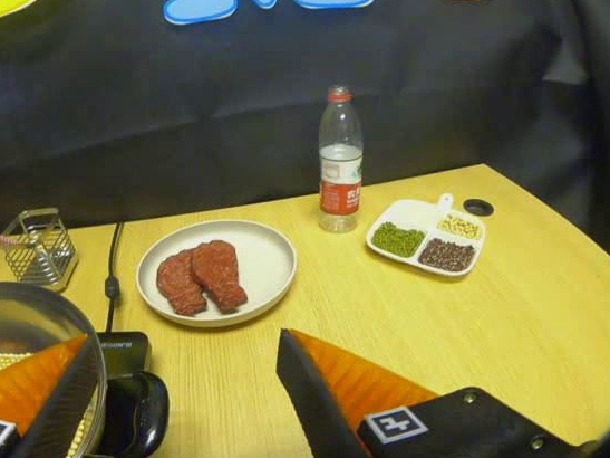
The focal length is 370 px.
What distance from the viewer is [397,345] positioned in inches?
14.04

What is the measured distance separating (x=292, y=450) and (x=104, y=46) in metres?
0.606

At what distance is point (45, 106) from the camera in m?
0.406

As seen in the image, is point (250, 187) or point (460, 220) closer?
point (460, 220)

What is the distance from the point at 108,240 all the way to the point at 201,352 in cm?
28.6

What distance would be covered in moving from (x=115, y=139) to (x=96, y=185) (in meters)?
0.100

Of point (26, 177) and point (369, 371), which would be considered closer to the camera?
point (369, 371)

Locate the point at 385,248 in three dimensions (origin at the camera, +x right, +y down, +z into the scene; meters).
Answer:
(0.111, 0.031, 0.482)

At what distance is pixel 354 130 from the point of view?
46.5cm

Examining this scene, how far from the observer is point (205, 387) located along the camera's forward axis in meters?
0.312

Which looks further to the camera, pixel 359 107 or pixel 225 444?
pixel 359 107

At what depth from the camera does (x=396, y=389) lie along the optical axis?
0.105 metres

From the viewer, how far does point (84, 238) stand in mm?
506

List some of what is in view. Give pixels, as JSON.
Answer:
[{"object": "water bottle", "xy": [341, 162]}]

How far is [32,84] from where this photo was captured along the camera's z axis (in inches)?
14.95

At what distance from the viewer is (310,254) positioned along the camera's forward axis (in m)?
0.497

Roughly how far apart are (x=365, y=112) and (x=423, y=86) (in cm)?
13.1

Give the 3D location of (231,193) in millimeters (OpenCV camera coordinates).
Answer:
(-124, -67, 593)
